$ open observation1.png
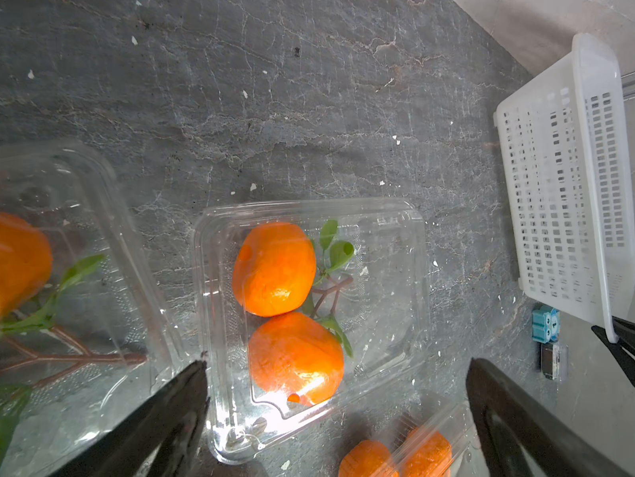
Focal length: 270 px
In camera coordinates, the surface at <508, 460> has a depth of 3.0 in.
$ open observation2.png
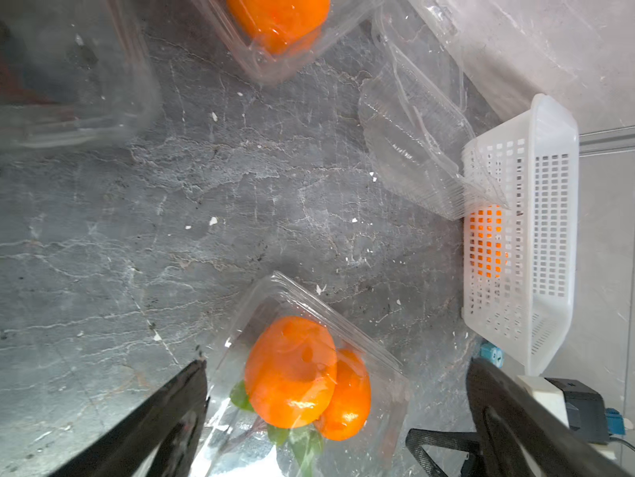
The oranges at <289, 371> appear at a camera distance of 6.5 in.
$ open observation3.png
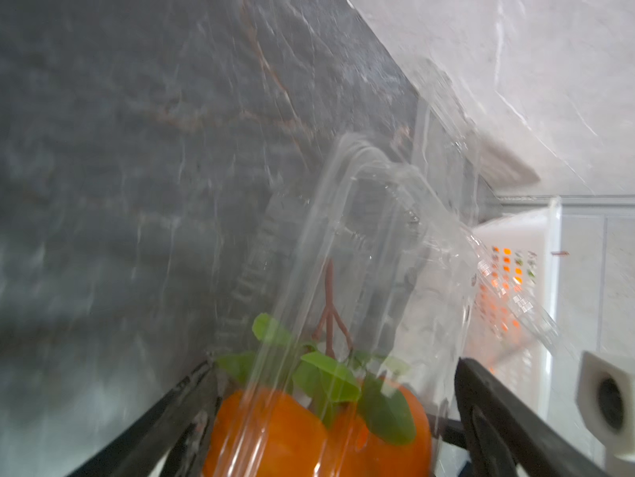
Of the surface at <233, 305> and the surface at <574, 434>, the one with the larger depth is the surface at <574, 434>.
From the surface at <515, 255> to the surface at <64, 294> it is 15.5 in.
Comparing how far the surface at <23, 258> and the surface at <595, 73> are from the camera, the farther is the surface at <595, 73>.
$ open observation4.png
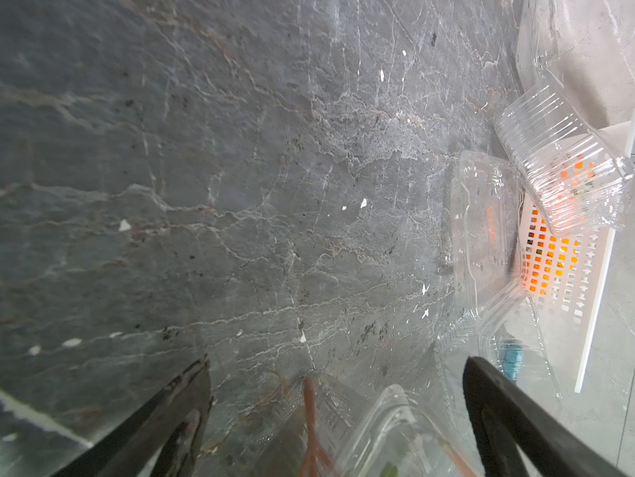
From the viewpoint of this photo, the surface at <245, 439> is 5.2 in away.
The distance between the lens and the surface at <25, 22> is 2.7 in.
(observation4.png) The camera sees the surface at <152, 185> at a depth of 3.6 in.
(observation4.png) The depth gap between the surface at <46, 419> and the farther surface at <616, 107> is 12.3 in.
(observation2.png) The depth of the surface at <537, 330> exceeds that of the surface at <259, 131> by 8.4 in.
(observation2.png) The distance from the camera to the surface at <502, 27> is 12.9 in.
